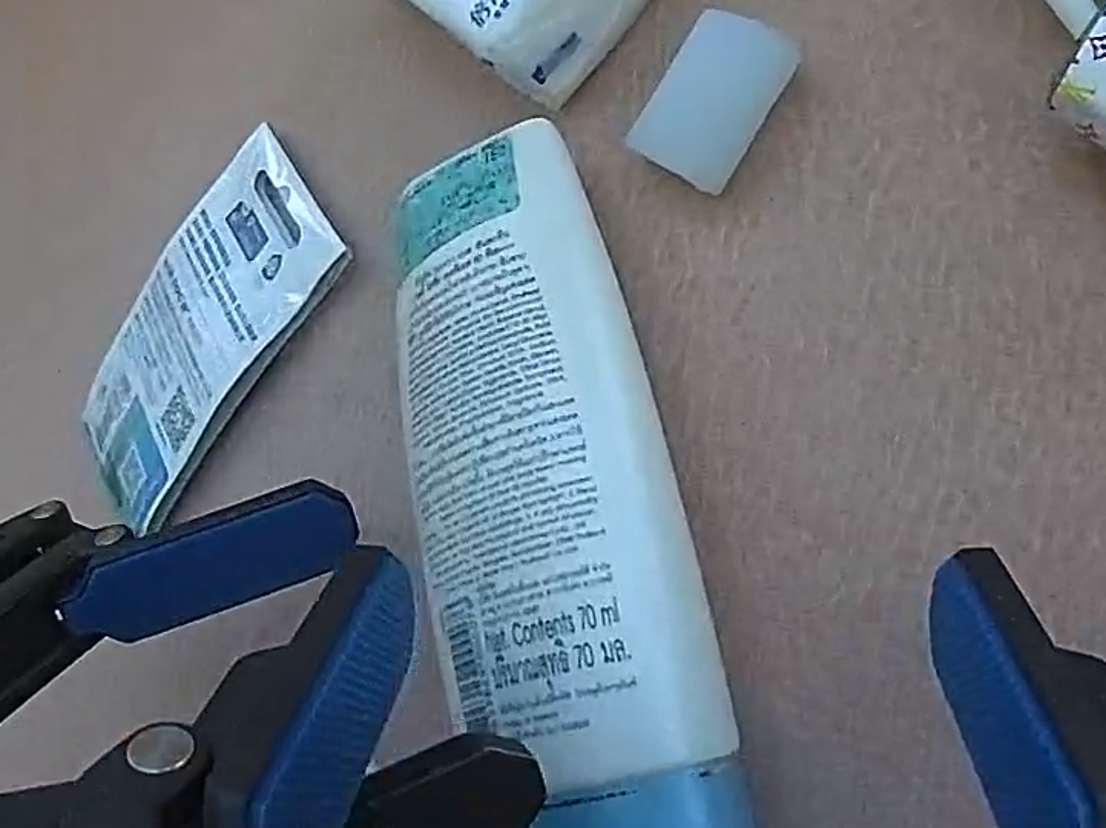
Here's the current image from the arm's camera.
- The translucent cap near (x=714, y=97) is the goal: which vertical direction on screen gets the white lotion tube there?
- up
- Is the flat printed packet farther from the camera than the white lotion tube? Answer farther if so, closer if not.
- farther
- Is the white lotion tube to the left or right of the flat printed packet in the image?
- right
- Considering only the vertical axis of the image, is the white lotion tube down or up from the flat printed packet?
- down
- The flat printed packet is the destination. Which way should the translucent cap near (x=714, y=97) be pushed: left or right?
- left
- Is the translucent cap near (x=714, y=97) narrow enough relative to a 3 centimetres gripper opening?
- yes
